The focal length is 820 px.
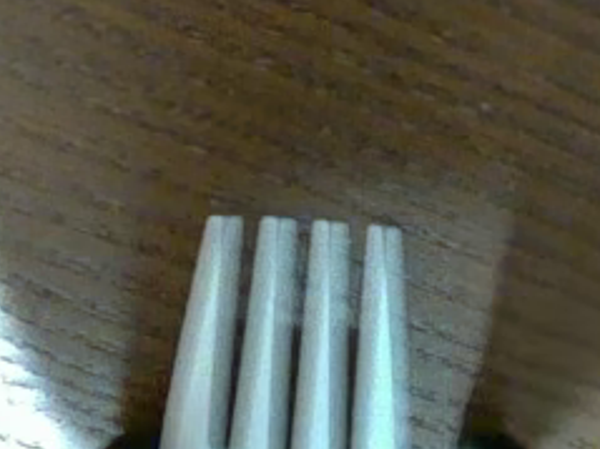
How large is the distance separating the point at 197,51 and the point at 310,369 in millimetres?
33

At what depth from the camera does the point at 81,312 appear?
0.281ft

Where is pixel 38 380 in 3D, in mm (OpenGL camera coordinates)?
(-29, -17, -90)

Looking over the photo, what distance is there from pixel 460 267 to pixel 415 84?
0.82 inches

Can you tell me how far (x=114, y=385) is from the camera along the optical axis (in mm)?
91

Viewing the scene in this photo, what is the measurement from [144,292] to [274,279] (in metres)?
0.014

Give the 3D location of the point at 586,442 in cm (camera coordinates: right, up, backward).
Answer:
(3.3, -2.5, -9.6)

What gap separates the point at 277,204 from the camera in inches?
3.14

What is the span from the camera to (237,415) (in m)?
0.082

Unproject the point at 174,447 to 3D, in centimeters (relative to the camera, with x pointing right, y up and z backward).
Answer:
(-1.3, -2.2, -8.3)

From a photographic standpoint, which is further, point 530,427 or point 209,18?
point 530,427

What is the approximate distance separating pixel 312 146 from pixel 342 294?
1.5 cm

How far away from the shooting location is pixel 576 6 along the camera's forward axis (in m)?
0.071

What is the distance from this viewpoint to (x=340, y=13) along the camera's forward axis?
7.1 centimetres

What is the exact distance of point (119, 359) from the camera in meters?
0.089

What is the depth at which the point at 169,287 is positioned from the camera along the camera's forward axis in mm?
84

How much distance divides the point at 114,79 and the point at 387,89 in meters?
0.025

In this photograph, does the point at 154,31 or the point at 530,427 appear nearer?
the point at 154,31

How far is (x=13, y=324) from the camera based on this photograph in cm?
8.7
